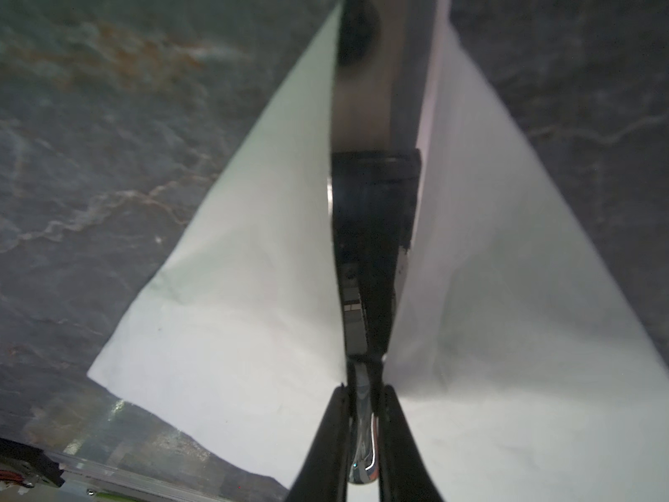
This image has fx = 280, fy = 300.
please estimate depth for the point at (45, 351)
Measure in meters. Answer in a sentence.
Along the camera's viewing axis, the point at (45, 351) is 0.153 meters out.
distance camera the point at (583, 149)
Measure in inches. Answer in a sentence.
The point at (583, 149) is at a depth of 1.9 inches.
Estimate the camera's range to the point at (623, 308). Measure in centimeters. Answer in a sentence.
The camera is separated from the point at (623, 308) by 6.2 centimeters.
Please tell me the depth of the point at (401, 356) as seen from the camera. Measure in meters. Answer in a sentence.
The distance between the lens and the point at (401, 356) is 0.091 meters.
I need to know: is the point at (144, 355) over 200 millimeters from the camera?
Nope.
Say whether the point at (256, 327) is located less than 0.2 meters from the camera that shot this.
Yep.
